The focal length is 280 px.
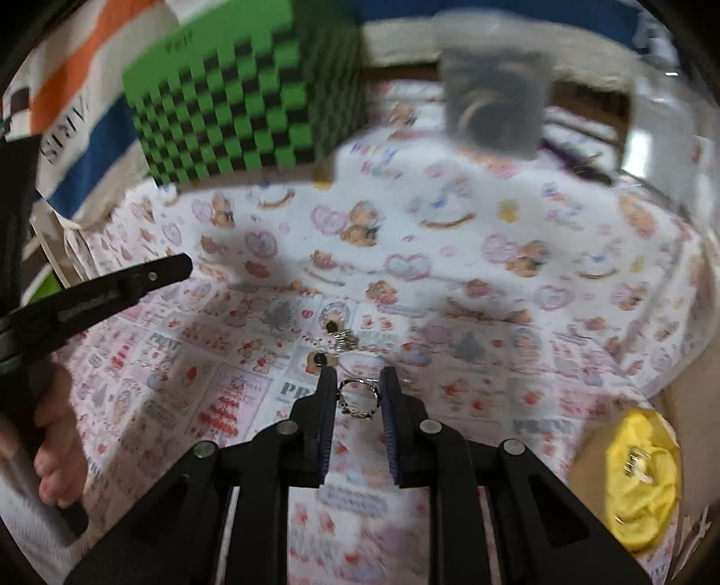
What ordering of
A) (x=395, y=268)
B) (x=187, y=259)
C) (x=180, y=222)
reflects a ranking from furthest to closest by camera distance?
(x=180, y=222) > (x=395, y=268) > (x=187, y=259)

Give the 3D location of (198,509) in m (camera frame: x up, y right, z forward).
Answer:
(-0.048, -0.037, 0.043)

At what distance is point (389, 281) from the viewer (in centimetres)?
23.1

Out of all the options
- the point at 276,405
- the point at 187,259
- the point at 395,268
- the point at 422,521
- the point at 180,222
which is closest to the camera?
the point at 422,521

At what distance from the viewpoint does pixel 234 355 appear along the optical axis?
224 mm

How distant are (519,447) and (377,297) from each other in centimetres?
19.6

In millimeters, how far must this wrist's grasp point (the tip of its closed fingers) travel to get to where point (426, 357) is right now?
98

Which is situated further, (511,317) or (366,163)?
(511,317)

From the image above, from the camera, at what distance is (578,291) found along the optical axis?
17.4cm

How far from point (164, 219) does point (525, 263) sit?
357mm

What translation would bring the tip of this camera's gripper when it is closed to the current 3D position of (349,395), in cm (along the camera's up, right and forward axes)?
(-3.0, -0.7, 6.3)

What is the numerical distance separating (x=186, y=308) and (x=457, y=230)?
0.287 metres

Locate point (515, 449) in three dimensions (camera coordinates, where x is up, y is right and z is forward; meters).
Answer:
(-0.043, 0.046, 0.063)

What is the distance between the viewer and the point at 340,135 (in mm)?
171

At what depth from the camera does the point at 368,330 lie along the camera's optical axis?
23.3 centimetres

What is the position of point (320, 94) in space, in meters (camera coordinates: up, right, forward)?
(0.127, -0.023, 0.131)

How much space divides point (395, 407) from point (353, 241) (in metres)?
0.147

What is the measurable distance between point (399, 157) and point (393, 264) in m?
0.085

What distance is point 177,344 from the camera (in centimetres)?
23.2

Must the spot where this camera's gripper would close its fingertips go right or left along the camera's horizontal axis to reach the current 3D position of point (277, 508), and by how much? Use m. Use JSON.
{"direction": "left", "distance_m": 0.019}

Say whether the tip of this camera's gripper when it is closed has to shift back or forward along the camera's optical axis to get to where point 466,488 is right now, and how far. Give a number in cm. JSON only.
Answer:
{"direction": "back", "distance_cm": 7.7}

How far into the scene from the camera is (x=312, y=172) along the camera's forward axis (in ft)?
0.580

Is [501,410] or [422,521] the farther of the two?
[501,410]

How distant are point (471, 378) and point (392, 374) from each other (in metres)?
0.112

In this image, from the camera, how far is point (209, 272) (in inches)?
11.90

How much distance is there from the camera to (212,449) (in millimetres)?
64
